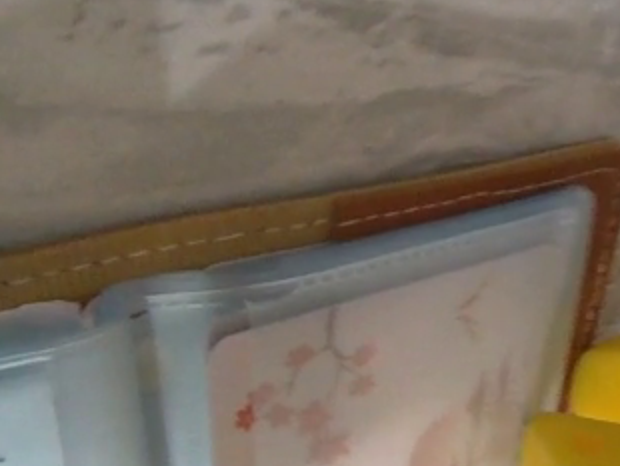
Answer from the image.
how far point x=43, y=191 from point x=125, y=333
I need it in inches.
0.6 in.
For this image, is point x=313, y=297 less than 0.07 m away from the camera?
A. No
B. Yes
A.
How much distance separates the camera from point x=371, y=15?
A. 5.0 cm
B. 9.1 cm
B.
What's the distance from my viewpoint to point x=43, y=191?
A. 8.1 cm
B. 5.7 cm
A.
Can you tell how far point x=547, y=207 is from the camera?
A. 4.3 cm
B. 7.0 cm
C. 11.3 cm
C.
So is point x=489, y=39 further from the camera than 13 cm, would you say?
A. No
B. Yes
A.
